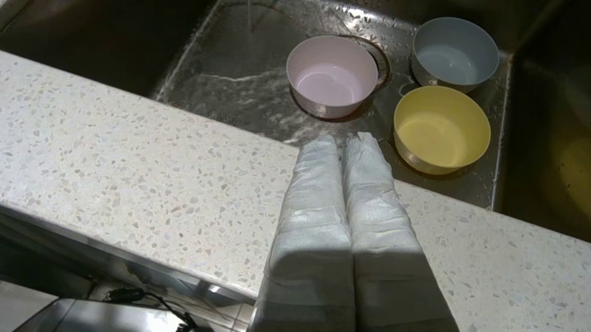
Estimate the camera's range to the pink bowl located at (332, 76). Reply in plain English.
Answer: Along the camera's viewing axis, the pink bowl located at (332, 76) is 56.6 cm out.
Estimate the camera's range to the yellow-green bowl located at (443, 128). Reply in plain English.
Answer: Along the camera's viewing axis, the yellow-green bowl located at (443, 128) is 52.3 cm out.
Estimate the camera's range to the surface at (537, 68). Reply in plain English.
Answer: Along the camera's viewing axis, the surface at (537, 68) is 50.8 cm out.
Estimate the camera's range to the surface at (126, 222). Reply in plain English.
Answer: Along the camera's viewing axis, the surface at (126, 222) is 22.9 cm out.
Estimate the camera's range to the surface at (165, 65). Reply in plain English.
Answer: Along the camera's viewing axis, the surface at (165, 65) is 56.8 cm out.
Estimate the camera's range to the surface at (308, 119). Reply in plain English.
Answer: Along the camera's viewing axis, the surface at (308, 119) is 54.3 cm out.
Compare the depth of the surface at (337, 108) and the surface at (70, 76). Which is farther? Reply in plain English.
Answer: Out of the surface at (337, 108) and the surface at (70, 76), the one further from the camera is the surface at (337, 108).
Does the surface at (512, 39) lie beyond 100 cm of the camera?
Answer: no
